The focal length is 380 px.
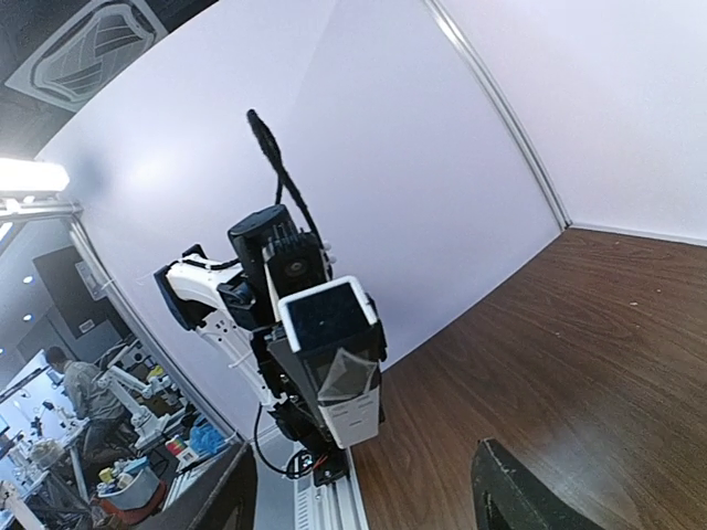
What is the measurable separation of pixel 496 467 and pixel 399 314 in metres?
0.80

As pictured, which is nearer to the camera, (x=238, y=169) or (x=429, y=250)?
(x=238, y=169)

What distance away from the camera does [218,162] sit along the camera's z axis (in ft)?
2.50

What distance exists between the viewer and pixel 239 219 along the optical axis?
0.79 meters

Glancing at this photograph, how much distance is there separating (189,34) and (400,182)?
2.020 ft

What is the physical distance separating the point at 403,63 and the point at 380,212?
36.4cm

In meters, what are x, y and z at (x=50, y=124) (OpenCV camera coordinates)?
(-2.252, -1.010, 1.956)

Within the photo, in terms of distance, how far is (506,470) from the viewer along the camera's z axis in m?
0.07

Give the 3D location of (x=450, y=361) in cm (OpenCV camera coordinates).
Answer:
(17.8, 19.3, 70.0)

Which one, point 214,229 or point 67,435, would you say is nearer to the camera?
point 214,229

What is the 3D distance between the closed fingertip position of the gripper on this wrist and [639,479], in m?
0.38

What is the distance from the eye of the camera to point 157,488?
154.9 cm

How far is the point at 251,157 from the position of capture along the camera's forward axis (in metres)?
0.77

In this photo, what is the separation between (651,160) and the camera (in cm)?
52.2

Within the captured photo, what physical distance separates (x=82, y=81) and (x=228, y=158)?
84.93 inches

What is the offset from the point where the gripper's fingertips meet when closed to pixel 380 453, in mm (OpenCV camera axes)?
(35, 268, 487)

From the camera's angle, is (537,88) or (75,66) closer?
(537,88)

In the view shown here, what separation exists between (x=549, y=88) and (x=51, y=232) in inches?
47.03

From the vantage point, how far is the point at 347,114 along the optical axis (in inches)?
31.20

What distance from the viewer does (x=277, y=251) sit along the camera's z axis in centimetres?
22.5

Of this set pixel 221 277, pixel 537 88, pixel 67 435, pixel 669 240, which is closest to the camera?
pixel 221 277

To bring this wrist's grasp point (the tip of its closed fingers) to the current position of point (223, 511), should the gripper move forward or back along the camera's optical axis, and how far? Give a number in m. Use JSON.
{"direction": "back", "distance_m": 0.024}

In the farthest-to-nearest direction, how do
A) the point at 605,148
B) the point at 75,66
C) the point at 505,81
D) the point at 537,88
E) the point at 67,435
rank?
the point at 67,435 > the point at 75,66 > the point at 505,81 > the point at 537,88 > the point at 605,148

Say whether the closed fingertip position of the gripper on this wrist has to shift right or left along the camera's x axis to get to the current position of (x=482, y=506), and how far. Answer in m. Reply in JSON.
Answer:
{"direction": "right", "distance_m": 0.032}

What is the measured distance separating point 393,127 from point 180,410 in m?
1.31

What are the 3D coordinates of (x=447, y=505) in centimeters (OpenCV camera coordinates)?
(11.5, 31.3, 40.5)

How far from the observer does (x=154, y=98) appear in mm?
712
